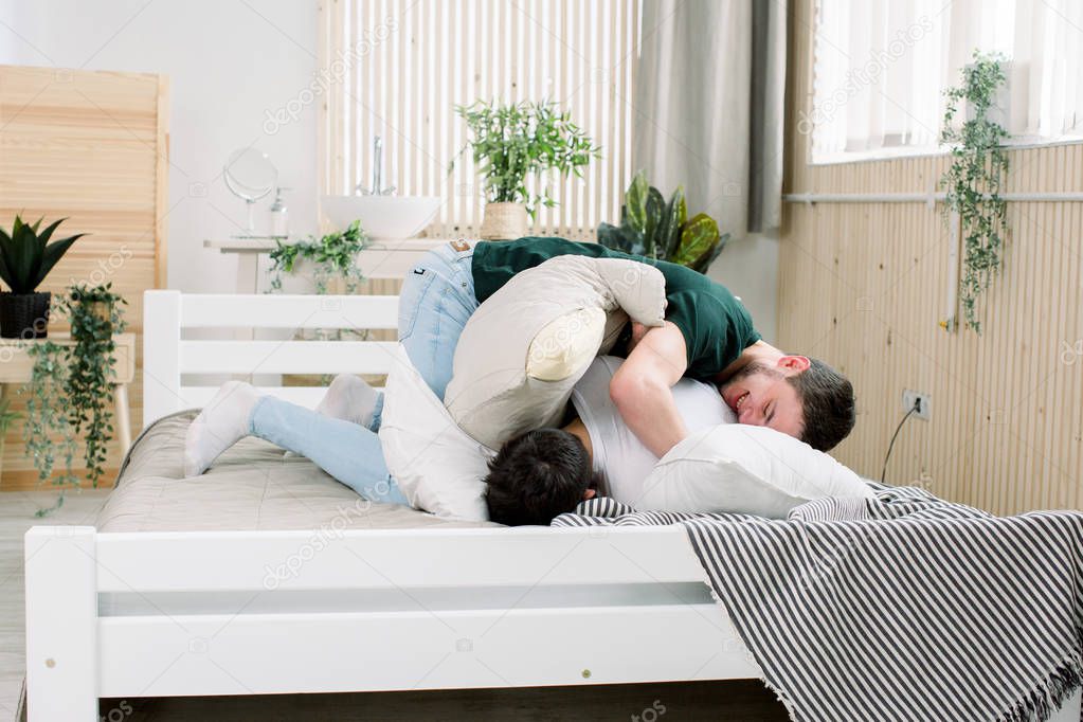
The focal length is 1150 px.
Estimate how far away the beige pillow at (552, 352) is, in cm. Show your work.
Edges: (461, 429), (640, 262)
Actual span: about 34.8 cm
Span in pixels = sqrt((640 - 461)^2 + (429 - 262)^2) = 245 px
Distance = focal length * actual span / span in pixels = 1150 * 34.8 / 245 = 163.3 cm
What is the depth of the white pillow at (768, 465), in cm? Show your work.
Edges: (644, 483), (874, 495)
Actual span: about 31.8 cm
Span in pixels = sqrt((874 - 644)^2 + (495 - 483)^2) = 230 px
Distance = focal length * actual span / span in pixels = 1150 * 31.8 / 230 = 159.0 cm
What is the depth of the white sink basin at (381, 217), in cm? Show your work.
Edges: (323, 212), (439, 212)
Actual span: about 38.2 cm
Span in pixels = 439 - 323 = 116 px
Distance = focal length * actual span / span in pixels = 1150 * 38.2 / 116 = 378.7 cm
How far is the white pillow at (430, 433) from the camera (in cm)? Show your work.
Edges: (384, 396), (488, 518)
Actual span: about 23.5 cm
Span in pixels = sqrt((488 - 384)^2 + (518 - 396)^2) = 160 px
Distance = focal length * actual span / span in pixels = 1150 * 23.5 / 160 = 168.9 cm
